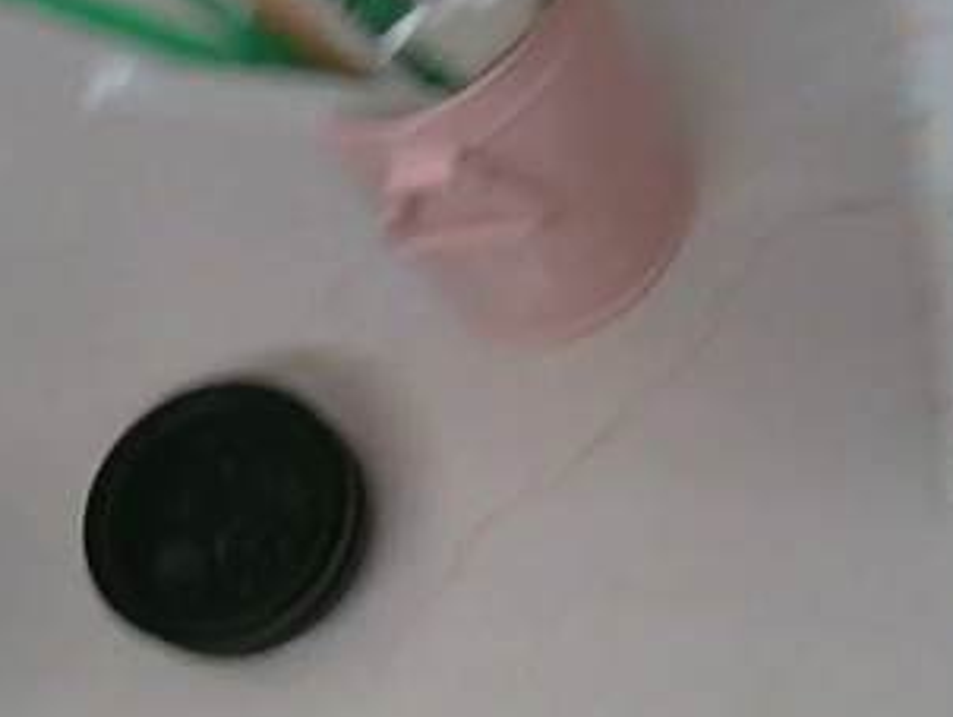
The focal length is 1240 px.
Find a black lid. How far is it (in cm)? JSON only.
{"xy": [228, 500], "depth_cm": 41.1}
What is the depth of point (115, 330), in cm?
48.5
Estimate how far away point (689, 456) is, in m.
0.37
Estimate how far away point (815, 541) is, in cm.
34.2
